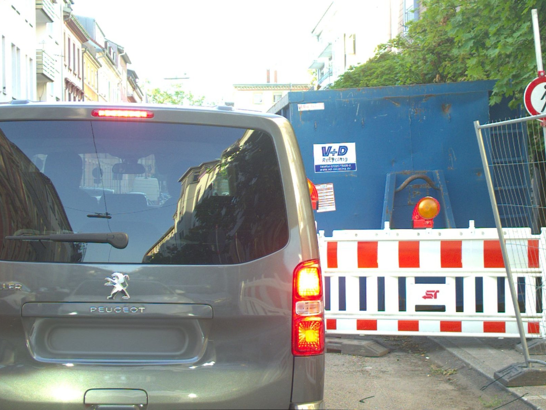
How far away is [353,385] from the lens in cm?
933

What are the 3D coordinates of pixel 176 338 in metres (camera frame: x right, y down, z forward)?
(-0.40, 0.55, 4.82)

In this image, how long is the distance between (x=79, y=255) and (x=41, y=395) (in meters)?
0.58

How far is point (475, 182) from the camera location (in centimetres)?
1245

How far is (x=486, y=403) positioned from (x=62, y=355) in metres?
4.59

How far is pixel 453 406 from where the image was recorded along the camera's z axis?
8.53 m

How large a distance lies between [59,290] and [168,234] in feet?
1.63

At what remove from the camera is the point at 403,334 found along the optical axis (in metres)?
10.9

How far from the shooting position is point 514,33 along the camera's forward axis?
11.7 metres

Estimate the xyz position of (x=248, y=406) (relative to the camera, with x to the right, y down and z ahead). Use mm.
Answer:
(-104, 834, 4885)

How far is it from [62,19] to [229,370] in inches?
1994

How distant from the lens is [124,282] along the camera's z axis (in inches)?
188

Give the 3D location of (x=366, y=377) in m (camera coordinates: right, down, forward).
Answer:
(0.79, 1.44, 9.88)

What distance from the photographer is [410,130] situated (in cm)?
1235

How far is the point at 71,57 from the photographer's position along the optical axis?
59.6 m

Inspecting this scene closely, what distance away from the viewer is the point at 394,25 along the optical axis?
61262mm

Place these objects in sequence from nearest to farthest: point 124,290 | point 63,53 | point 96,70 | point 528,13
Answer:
point 124,290 < point 528,13 < point 63,53 < point 96,70

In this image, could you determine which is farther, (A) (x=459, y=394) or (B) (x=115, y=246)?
(A) (x=459, y=394)

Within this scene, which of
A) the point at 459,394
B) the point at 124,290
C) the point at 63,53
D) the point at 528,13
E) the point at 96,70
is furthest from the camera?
the point at 96,70

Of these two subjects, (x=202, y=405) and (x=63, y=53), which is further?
(x=63, y=53)

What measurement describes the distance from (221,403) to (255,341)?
0.94ft

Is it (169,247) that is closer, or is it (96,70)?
(169,247)

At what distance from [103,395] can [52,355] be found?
10.4 inches
